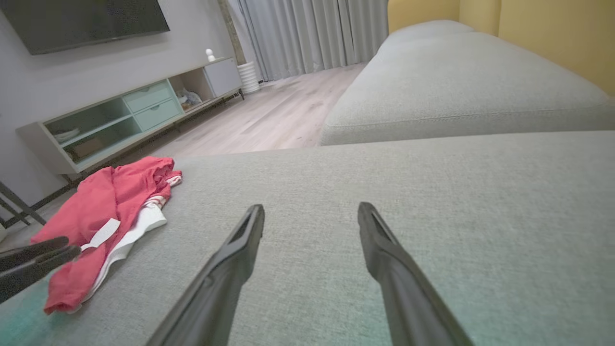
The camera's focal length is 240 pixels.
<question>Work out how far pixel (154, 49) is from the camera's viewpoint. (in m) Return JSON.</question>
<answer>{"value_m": 2.18}</answer>
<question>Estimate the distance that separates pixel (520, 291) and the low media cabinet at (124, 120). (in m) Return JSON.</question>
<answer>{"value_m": 2.38}</answer>
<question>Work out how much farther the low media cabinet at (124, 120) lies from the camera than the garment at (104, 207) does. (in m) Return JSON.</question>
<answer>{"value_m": 1.54}</answer>
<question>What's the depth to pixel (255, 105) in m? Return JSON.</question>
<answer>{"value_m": 2.49}</answer>
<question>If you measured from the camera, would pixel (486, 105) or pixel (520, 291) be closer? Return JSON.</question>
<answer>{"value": "pixel (520, 291)"}</answer>
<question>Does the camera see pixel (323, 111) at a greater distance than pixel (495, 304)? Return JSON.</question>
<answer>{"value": true}</answer>
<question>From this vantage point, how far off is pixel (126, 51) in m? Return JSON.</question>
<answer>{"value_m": 1.96}</answer>
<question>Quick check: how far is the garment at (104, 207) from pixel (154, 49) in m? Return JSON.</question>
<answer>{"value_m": 2.64}</answer>
